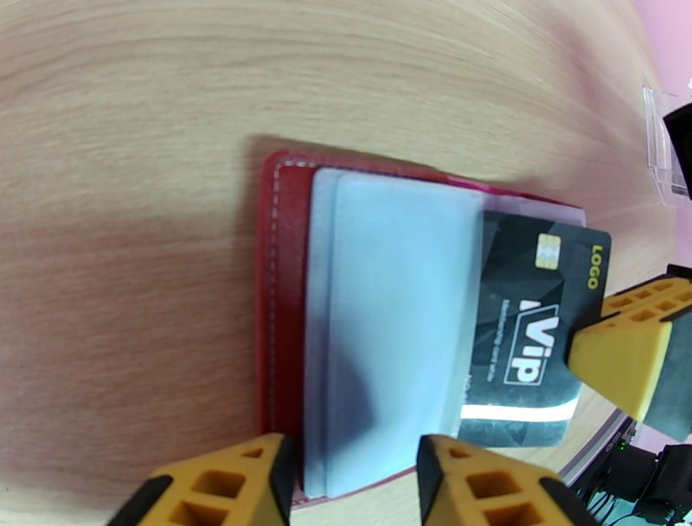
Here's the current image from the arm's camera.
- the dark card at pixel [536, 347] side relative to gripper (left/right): right
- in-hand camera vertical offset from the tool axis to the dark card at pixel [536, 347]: up: 0.9 cm
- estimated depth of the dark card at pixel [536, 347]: 11.2 cm
